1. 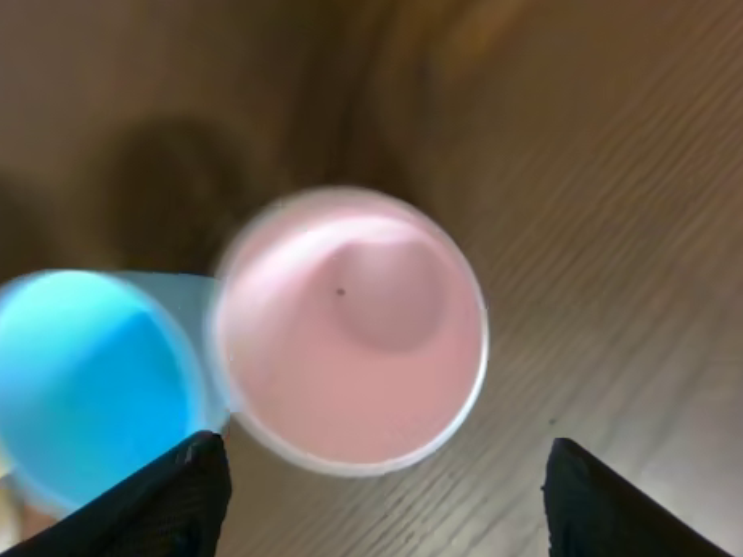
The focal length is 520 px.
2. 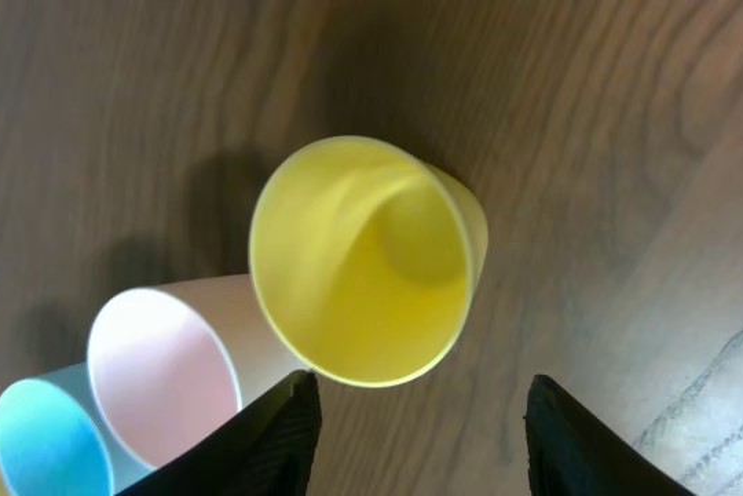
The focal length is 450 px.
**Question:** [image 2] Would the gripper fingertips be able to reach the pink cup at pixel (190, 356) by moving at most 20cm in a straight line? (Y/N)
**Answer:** Y

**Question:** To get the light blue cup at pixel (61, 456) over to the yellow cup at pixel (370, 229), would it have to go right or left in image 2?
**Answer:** right

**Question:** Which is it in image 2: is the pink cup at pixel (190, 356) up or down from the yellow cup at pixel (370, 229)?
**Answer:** down

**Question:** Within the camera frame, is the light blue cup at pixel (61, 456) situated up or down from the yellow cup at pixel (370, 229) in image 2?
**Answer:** down

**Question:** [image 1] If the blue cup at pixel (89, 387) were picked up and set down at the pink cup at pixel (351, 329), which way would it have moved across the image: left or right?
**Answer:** right

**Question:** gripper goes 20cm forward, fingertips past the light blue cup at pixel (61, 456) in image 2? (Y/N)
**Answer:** Y

